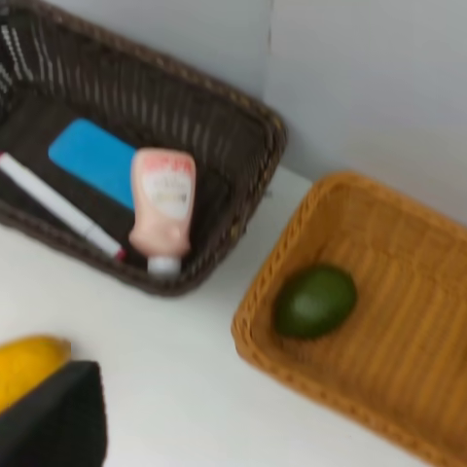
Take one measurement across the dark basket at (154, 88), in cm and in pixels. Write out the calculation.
Actual size ≈ 18.7 cm
Edge pixels: (51, 246), (146, 48)
Apparent size = √((146 − 51)² + (246 − 48)²) = 220 px
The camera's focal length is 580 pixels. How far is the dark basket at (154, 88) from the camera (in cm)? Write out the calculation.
Depth = focal length × actual size ÷ apparent size = 580 × 18.7 ÷ 220 = 49.3 cm
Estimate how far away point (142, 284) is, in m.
0.466
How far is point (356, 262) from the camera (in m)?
0.560
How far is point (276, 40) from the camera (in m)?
0.477
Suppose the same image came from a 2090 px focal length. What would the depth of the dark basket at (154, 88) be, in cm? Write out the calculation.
Depth = focal length × actual size ÷ apparent size = 2090 × 18.7 ÷ 220 = 177.7 cm
